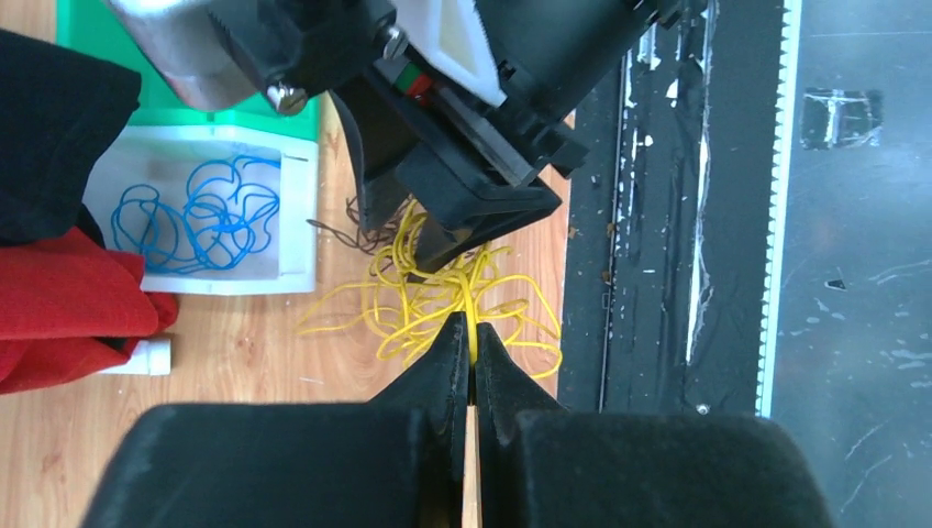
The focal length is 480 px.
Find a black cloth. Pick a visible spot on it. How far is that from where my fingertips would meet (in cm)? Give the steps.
Where the fingertips would meet: pixel (472, 328), depth ≈ 14.9 cm
Black cloth: pixel (69, 94), depth ≈ 25.1 cm
Forward = object depth - fingertip depth = 25.1 - 14.9 = 10.2 cm
Right of the fingertips ≈ -21.6 cm
Down from the fingertips ≈ -11.2 cm
Distance = √(forward² + right² + down²) = √(10.2² + (-21.6)² + (-11.2)²) = 26.4 cm
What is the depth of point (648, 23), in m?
0.134
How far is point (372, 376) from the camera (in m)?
0.408
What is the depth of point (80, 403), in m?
0.436
